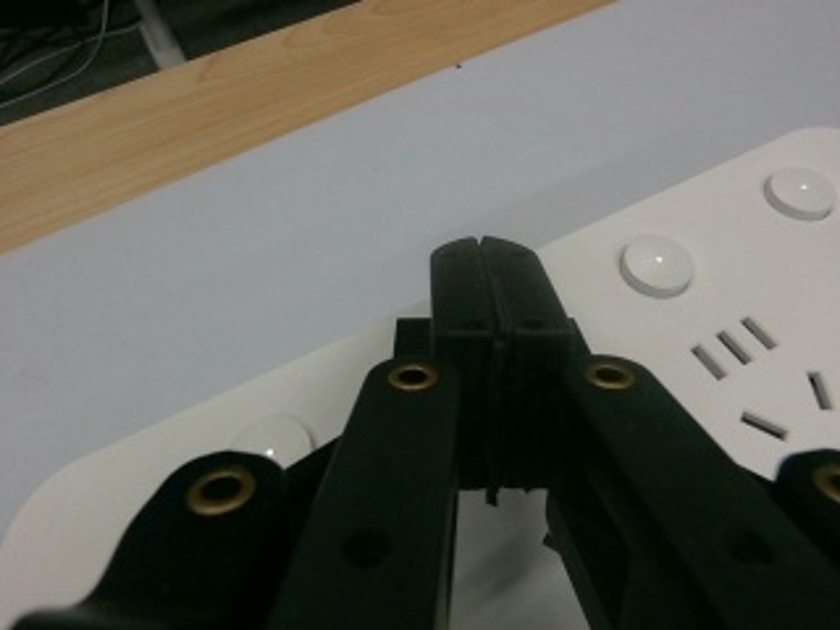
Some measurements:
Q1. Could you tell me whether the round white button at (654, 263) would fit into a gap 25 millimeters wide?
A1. Yes

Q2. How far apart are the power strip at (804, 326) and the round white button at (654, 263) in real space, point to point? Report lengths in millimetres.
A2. 31

